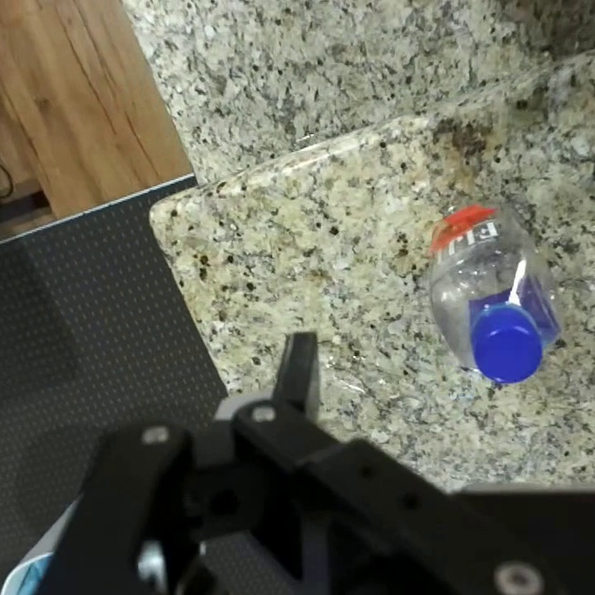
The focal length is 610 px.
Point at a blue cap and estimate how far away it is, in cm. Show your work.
Position in the image: (506, 340)
Edge pixels: (498, 304), (514, 381)
Apparent size = √((514 - 498)² + (381 - 304)²) = 79 px
True size ≈ 3.2 cm
Depth = focal length × true size / apparent size = 610 × 3.2 / 79 = 24.7 cm
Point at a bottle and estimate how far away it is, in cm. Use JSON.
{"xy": [492, 286], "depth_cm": 28.8}
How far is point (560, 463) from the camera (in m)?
0.49
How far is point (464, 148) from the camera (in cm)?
40.8
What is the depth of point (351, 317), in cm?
46.0
